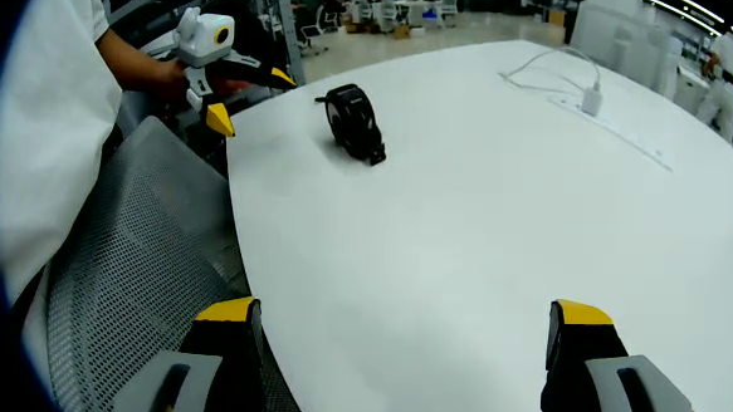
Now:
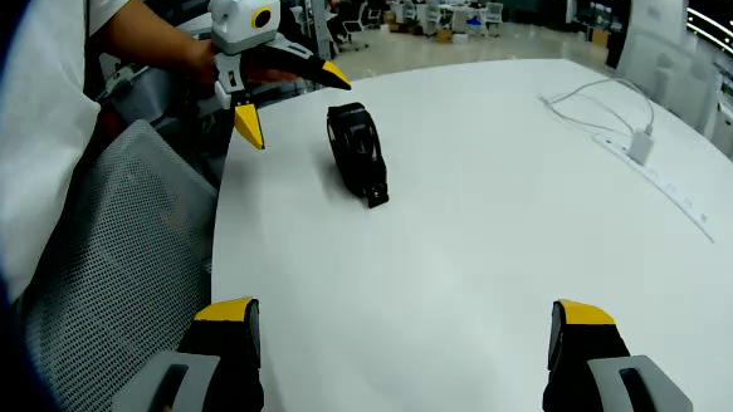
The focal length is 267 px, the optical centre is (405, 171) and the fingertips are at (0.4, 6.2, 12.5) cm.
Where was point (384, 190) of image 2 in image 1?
[382, 150]
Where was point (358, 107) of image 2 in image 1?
[353, 86]
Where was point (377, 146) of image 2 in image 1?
[372, 115]
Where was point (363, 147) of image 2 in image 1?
[363, 115]
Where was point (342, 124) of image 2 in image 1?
[342, 100]
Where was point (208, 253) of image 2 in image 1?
[224, 233]
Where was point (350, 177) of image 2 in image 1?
[351, 144]
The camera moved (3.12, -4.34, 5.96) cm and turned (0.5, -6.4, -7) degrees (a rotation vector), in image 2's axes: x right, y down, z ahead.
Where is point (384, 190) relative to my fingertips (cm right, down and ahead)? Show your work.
In image 1: (382, 150)
Lens distortion: small
Corrected for the turn = (382, 150) rotated by (-0.5, 6.4, 7) degrees = (414, 152)
Parallax in y = 152 - 190 = -38 px
Pixels from centre = 152 - 171 = -19 px
Depth = (focal length * move down - pixels from centre * move ahead) / parallax = (267 * (-4.34) - (-19) * 5.96) / (-38) = (-1158.78 - (-113.24)) / (-38) = -1045.54 / (-38) = 27.5 cm
Right of the camera = (x - centre x) * depth / focal length = (384 - 405) * 27.5 / 267 = -2.2 cm
Down from the camera = (y - centre y) * depth / focal length = (190 - 171) * 27.5 / 267 = 2.0 cm
Offset = (right, down, depth) - fingertips = (-2.2, 2.0, 27.5) - (0.4, 6.2, 12.5) = (-2.6, -4.2, 15.0) cm
Would closing now pinch that exact spot? no
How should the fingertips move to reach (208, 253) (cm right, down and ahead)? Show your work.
In image 1: (224, 233)
Lens distortion: too large to triangulate
Depth by eye ~ 24.4 cm
Right of the camera ~ -23.5 cm
Down from the camera ~ 9.7 cm
Offset = (right, down, depth) - fingertips = (-23.5, 9.7, 24.4) - (0.4, 6.2, 12.5) = (-23.9, 3.5, 11.9) cm
Would closing now pinch that exact spot? no
